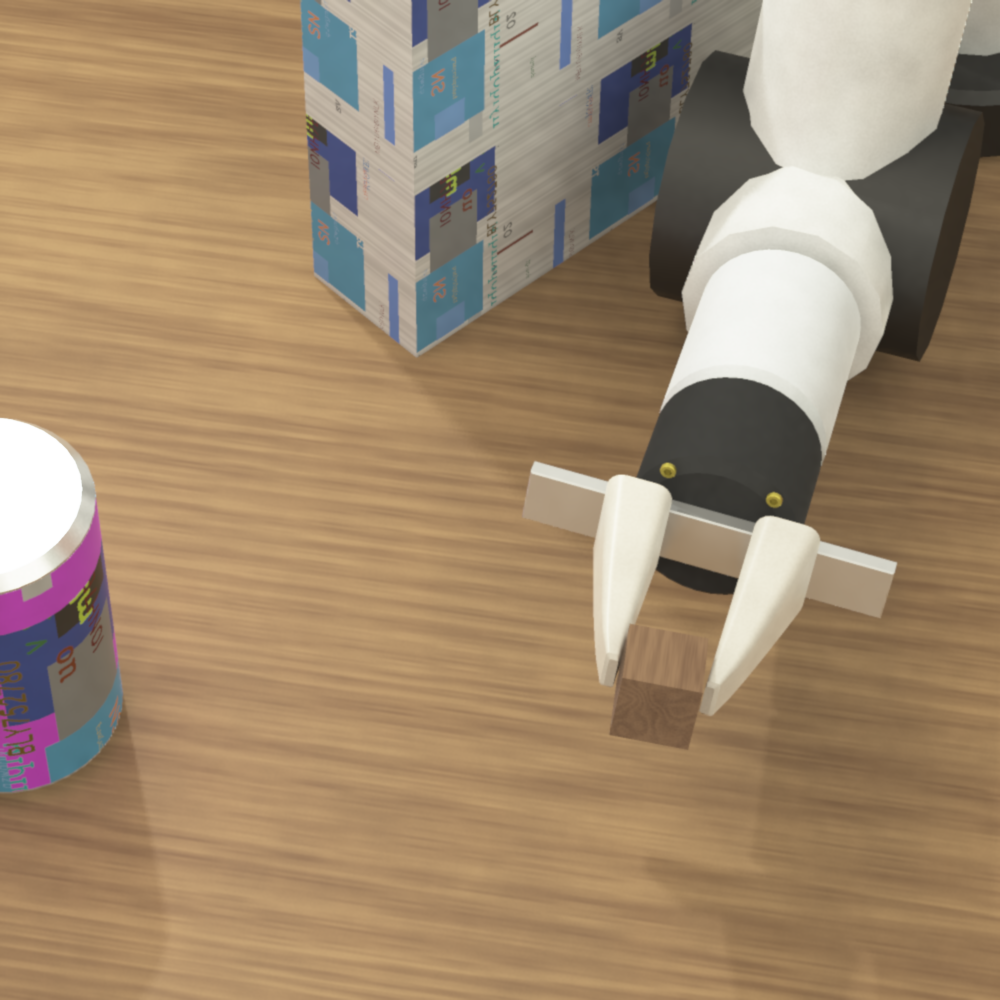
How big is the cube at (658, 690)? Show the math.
Physical size ≈ 3.3 cm
Endpoints: (649, 742), (670, 631)
Size in pixels = √((670 − 649)² + (742 − 631)²) = 113 px
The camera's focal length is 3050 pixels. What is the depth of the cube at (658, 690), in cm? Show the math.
Distance from the camera = focal length × physical size / size in pixels = 3050 × 3.3 / 113 = 89.1 cm
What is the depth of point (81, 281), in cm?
116.2
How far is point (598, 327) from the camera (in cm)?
114.9
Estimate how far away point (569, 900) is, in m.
0.980
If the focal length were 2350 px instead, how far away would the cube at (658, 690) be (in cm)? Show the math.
Distance from the camera = focal length × physical size / size in pixels = 2350 × 3.3 / 113 = 68.6 cm
